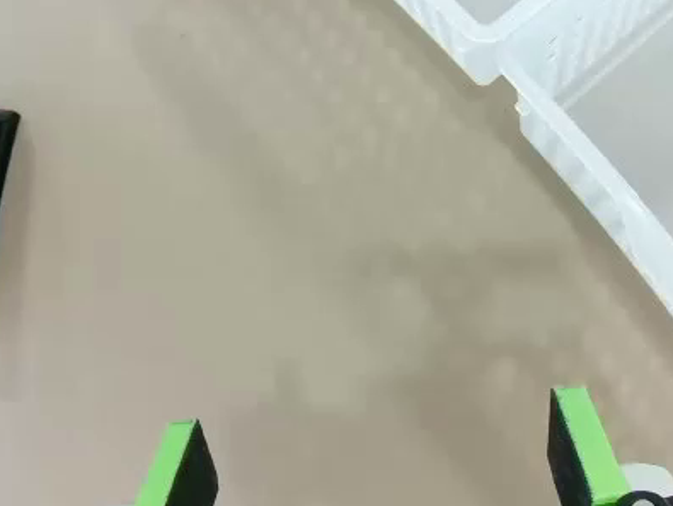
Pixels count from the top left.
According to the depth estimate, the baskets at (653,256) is 16.2 centimetres from the camera.
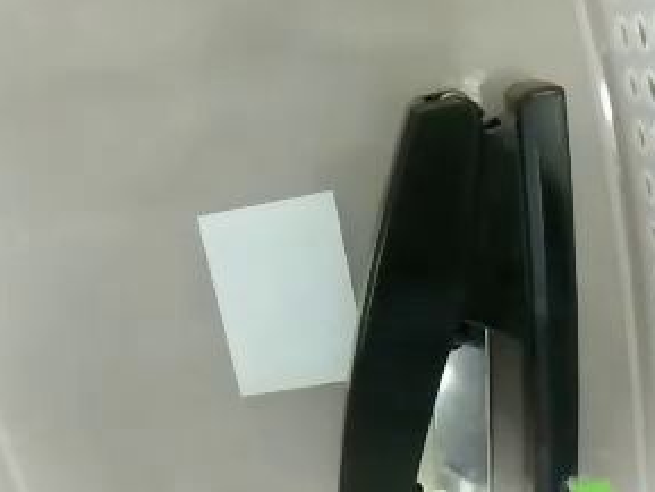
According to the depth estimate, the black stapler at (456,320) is 17.8 centimetres from the camera.
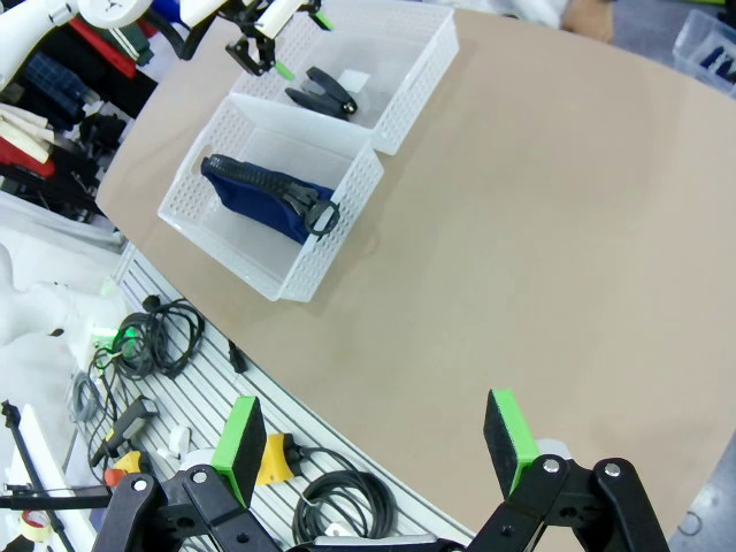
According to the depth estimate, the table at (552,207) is 41.7 centimetres from the camera.
